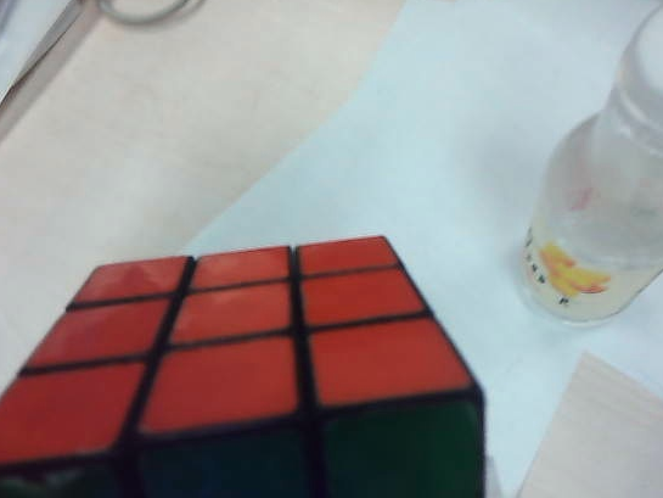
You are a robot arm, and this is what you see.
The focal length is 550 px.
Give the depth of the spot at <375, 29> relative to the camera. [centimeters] about 42.4 centimeters
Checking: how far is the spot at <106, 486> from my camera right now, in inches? about 2.4 inches
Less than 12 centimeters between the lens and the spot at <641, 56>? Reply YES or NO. NO
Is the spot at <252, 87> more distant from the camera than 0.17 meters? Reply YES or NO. YES
